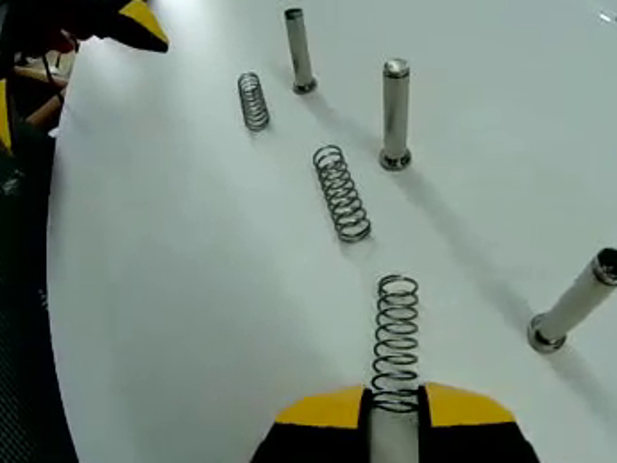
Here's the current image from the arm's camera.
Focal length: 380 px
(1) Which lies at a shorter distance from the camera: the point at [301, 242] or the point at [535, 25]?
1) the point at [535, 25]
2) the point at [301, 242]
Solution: 2
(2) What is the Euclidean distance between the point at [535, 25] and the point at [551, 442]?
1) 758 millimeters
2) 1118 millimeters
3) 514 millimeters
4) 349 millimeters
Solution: 4
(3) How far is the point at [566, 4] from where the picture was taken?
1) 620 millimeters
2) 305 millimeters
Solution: 2
